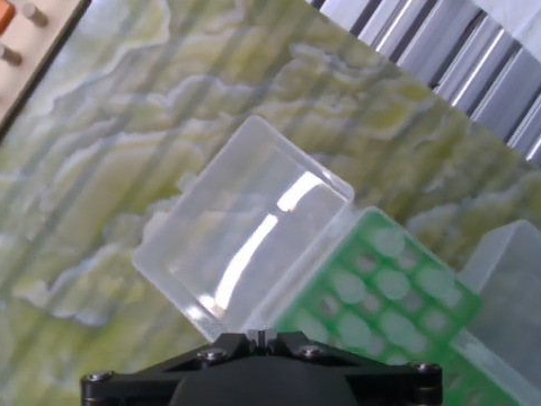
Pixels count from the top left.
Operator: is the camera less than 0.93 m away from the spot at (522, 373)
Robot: Yes.
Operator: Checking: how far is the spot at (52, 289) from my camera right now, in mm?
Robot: Approx. 424 mm.
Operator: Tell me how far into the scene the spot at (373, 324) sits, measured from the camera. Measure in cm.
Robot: Approx. 29.0 cm.
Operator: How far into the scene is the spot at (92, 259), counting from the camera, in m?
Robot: Approx. 0.424 m.
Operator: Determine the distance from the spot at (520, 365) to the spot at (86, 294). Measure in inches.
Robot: Approx. 14.6 in.
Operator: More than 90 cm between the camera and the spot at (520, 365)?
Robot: No.
